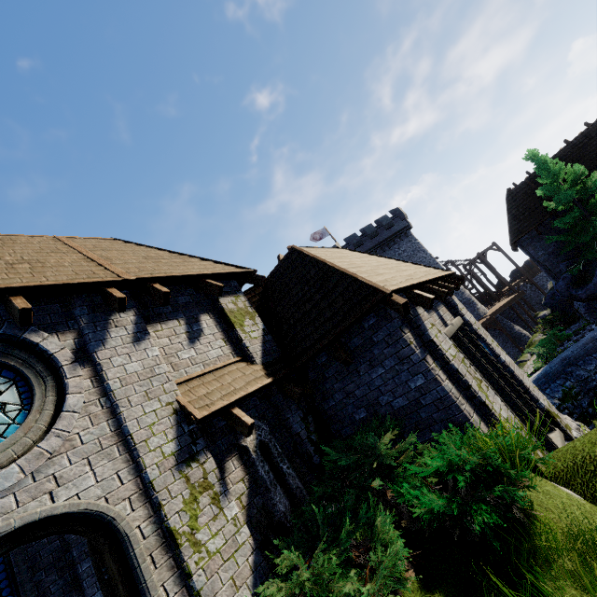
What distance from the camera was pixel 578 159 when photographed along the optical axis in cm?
1959

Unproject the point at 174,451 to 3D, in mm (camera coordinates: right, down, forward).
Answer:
(-1954, 2426, 4719)

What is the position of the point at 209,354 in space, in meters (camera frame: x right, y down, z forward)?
(-1.94, 1.23, 6.52)

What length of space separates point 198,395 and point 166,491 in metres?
1.53

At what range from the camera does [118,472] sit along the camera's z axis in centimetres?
422

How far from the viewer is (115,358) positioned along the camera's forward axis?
5.05m

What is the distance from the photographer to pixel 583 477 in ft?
16.3

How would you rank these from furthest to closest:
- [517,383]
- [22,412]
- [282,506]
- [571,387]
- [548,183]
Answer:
[548,183] → [571,387] → [517,383] → [282,506] → [22,412]

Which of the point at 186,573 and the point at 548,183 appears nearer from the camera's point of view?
the point at 186,573

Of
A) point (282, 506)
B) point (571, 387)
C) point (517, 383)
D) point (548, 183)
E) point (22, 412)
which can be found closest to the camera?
point (22, 412)

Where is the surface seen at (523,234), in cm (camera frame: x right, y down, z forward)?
(1566, -444, 2075)

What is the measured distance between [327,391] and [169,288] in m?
4.47

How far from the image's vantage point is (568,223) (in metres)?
17.4

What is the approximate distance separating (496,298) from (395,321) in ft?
133

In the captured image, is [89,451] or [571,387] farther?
[571,387]

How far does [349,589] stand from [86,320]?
5444mm

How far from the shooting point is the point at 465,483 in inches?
145

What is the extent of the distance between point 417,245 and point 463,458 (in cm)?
3765

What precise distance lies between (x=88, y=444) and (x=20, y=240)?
5.52 metres

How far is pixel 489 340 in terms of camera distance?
30.0ft

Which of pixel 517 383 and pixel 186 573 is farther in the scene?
pixel 517 383

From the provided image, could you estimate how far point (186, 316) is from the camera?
678 centimetres

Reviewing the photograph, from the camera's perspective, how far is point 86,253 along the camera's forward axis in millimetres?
6797
